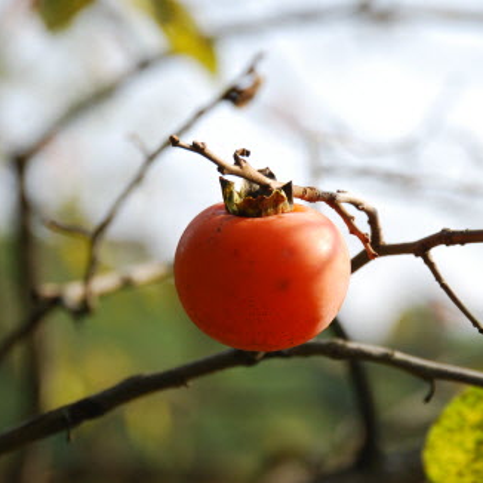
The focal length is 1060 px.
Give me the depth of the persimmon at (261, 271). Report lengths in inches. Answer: 15.4 inches.
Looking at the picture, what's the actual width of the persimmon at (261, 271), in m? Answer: 0.066 metres.
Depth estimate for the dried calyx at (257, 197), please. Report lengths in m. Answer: 0.411 metres.
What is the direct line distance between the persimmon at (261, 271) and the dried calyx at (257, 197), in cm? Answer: 3.4 centimetres.
